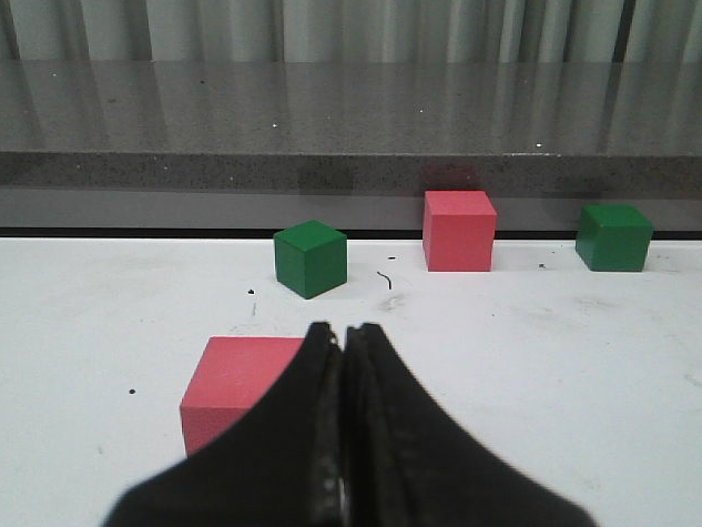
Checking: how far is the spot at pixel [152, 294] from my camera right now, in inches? 19.4 in.
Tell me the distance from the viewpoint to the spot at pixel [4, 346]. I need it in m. The camera is 0.428 m from the spot at pixel [4, 346].
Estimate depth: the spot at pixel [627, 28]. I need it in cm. 107.7 cm or so.
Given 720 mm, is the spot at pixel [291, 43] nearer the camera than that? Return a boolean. false
